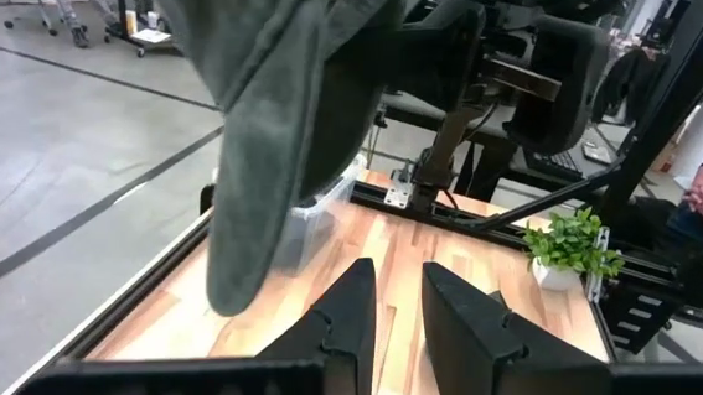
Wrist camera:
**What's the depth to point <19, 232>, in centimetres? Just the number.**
163.9

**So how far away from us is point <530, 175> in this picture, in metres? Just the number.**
0.968

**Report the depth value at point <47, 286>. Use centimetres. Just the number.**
145.8

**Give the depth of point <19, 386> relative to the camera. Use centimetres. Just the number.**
41.9

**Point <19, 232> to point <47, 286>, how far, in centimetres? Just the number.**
35.2

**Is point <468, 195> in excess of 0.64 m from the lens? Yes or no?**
yes

